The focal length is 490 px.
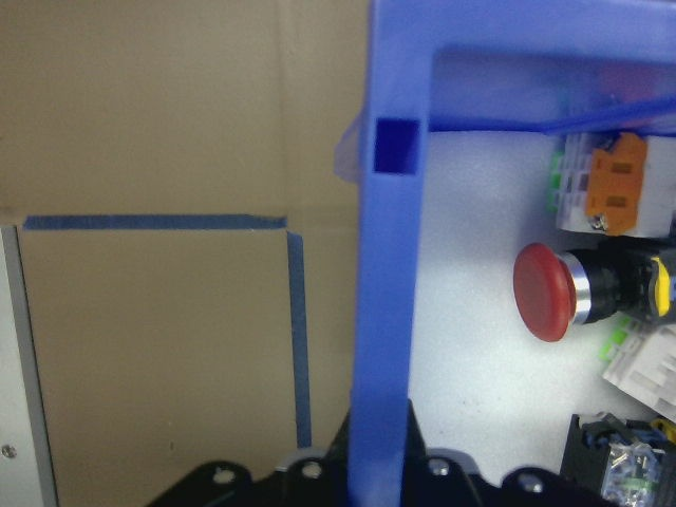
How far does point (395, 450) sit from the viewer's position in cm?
10.6

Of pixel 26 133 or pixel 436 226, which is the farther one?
pixel 26 133

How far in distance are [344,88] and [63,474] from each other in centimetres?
34.0

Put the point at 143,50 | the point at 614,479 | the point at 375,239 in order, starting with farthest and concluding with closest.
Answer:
the point at 143,50 > the point at 614,479 > the point at 375,239

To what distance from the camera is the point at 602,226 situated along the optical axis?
22.5cm

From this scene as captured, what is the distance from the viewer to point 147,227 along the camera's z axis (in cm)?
31.8

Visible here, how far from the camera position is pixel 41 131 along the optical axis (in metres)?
0.31

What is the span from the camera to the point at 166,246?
31.9cm

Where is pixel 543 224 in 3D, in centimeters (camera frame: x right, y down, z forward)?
(10.4, -1.5, 25.2)

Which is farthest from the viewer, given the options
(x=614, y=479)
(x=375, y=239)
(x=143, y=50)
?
(x=143, y=50)

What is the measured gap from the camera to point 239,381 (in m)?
0.33

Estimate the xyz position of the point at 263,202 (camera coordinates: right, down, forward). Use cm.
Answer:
(-4.9, -3.2, 30.7)

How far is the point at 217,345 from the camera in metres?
0.33

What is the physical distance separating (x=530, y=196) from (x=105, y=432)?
0.32m

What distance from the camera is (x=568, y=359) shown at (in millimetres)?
268

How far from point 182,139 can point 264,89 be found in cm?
6.1

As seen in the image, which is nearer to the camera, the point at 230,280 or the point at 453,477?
the point at 453,477

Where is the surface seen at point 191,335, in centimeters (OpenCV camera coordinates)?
(-10.1, 5.5, 32.7)

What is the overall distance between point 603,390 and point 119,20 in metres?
0.36

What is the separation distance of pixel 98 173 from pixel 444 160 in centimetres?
22.0

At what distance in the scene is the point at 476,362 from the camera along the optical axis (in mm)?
269

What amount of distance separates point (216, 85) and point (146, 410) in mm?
225
